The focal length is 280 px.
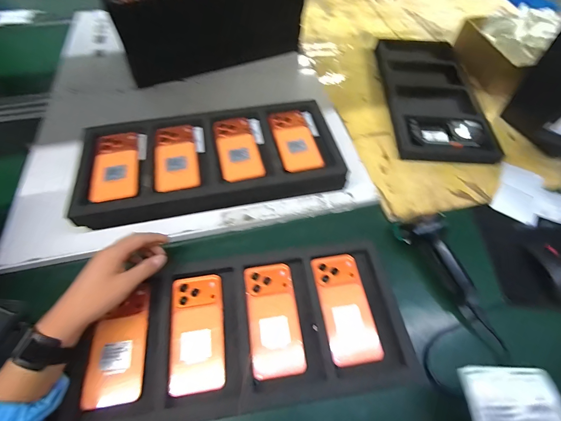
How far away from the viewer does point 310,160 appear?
1.729 ft

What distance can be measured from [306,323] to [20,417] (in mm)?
350

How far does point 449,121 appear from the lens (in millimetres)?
642

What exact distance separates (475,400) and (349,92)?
27.43 inches

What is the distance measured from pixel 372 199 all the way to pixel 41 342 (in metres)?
0.544

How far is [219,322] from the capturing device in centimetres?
42.8

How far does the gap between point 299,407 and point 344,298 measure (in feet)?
0.537

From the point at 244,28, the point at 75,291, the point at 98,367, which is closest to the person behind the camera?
the point at 75,291

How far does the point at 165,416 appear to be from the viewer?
36.7cm

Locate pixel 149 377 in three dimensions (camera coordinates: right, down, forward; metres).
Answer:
(-0.184, 0.235, 0.390)

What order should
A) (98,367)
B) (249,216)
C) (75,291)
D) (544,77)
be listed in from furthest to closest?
(544,77) → (249,216) → (98,367) → (75,291)

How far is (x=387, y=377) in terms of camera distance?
15.67 inches

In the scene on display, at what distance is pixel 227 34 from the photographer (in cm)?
73.7

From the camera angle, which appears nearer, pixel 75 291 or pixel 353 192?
pixel 75 291

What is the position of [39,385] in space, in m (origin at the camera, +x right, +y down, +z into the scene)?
(-0.281, 0.204, 0.323)

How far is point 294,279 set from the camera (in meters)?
0.464

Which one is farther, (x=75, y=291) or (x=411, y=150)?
(x=411, y=150)

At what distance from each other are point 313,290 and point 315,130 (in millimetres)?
331

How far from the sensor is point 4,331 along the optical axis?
1.051ft

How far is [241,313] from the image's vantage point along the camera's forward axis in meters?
0.434

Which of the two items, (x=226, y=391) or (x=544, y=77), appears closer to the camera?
(x=226, y=391)

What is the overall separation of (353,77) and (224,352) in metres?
0.762

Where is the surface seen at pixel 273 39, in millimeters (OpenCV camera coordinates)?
(-19, -490, 797)
